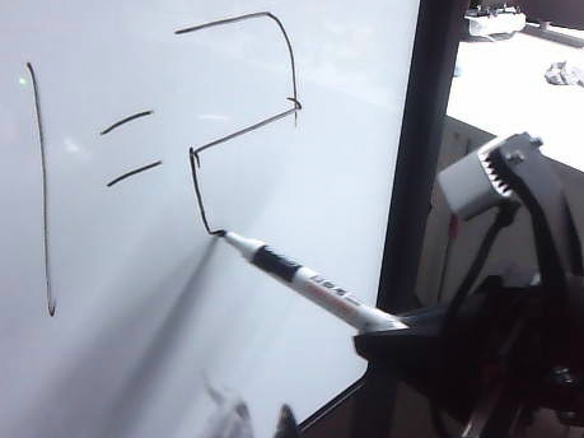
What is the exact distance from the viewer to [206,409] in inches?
16.61

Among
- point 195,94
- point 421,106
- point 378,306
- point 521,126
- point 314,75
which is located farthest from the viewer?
point 521,126

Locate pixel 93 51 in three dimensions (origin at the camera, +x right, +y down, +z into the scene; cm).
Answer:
(-8.7, -7.3, 25.5)

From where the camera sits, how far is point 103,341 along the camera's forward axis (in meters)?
0.330

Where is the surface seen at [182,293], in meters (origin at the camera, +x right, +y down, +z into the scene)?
(-0.066, 0.045, 0.357)

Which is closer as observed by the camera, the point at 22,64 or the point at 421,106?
the point at 22,64

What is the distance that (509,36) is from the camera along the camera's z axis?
4.649 ft

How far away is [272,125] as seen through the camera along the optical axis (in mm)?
348

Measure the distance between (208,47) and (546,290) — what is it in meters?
0.198

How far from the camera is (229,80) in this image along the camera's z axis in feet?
1.024

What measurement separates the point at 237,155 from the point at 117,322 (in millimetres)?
115

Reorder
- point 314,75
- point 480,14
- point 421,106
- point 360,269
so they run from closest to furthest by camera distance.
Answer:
1. point 314,75
2. point 421,106
3. point 360,269
4. point 480,14

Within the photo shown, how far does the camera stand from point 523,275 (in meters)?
0.277

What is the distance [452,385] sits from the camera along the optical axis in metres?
0.268

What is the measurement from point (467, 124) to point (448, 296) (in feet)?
2.437

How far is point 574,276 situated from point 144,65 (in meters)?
0.216

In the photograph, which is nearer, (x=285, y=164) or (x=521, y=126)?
(x=285, y=164)

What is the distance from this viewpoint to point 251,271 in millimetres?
393

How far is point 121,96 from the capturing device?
0.897 feet

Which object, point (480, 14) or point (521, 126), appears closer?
point (521, 126)

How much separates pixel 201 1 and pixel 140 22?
3.4 centimetres

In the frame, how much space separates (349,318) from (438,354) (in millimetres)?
57

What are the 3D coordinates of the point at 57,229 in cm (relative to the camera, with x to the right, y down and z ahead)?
(-11.1, 0.5, 28.1)
